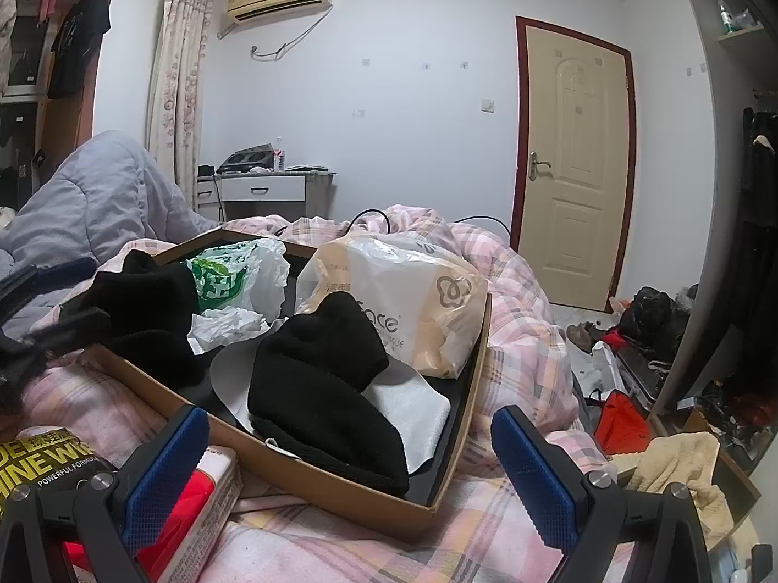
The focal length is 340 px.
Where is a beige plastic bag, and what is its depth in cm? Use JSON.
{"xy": [424, 298], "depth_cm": 22.7}
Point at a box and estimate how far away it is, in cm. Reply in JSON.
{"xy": [405, 519], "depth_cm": 11.6}
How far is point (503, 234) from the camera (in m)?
2.047
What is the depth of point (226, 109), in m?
2.169
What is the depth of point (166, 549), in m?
0.080
